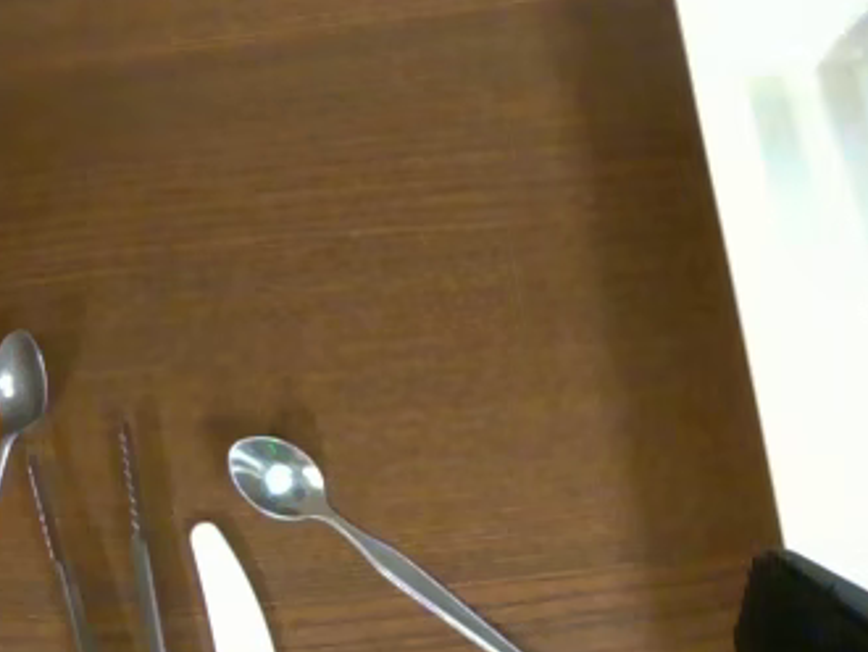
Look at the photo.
Operator: Nudging the utensil at (272, 469) so it sits nearer the image's vertical centre line means moving it which way, left or right?
Robot: right
Operator: From the camera's view, which way should the utensil at (272, 469) be slid if it is meant to get closer to the small spoon at (14, 372) sideways: right or left?
Robot: left
